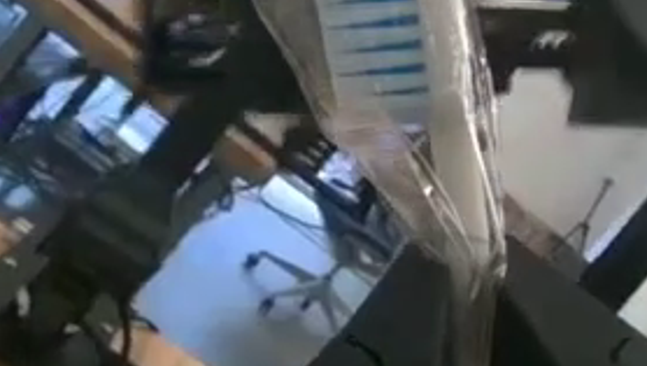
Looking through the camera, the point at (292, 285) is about 3664 millimetres away.
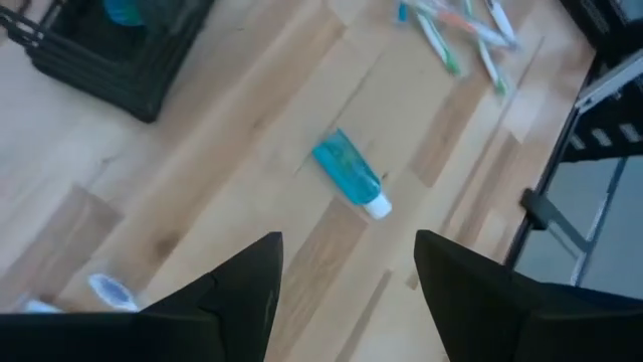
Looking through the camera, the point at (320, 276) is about 301 millimetres away.
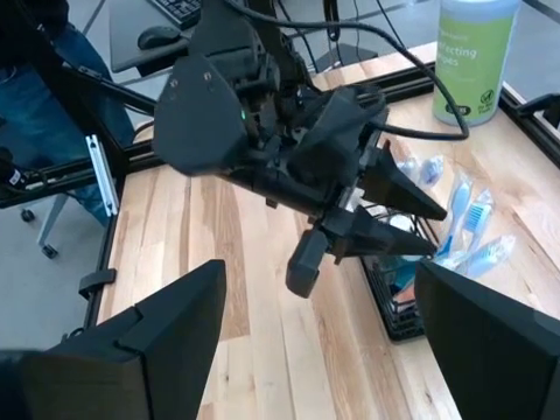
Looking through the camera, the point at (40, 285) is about 1741 millimetres away.
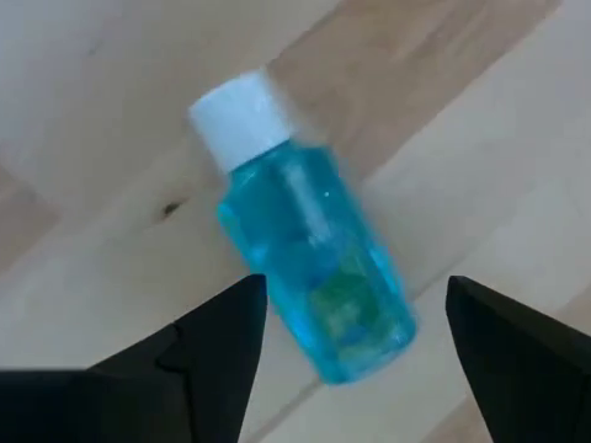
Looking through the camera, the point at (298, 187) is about 105 millimetres away.
